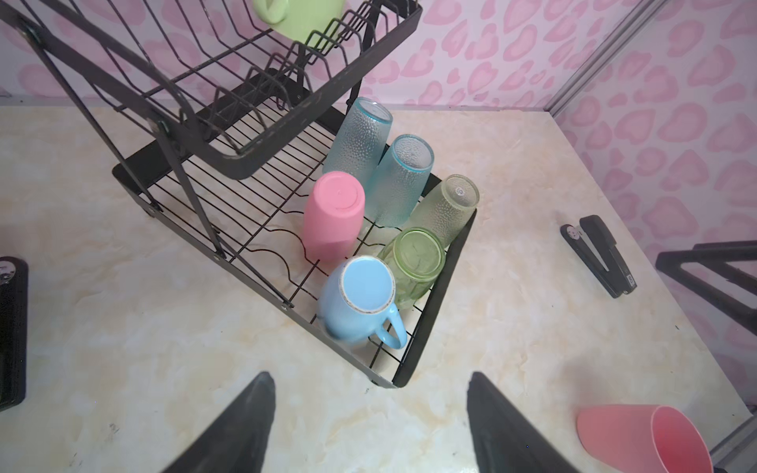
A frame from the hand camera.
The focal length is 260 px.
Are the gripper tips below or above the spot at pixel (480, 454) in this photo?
In the photo, the gripper tips are above the spot at pixel (480, 454).

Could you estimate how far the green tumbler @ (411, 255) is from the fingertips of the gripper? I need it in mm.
About 218 mm.

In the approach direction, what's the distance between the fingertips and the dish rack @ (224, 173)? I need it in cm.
9.1 cm or so.

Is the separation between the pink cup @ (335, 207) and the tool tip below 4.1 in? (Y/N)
N

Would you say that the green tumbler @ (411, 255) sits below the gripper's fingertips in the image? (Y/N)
N.

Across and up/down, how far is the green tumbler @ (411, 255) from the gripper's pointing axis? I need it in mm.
The gripper should go 53 mm to the right and 67 mm down.

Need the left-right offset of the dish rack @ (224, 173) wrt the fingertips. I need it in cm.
8.0 cm to the left, roughly.

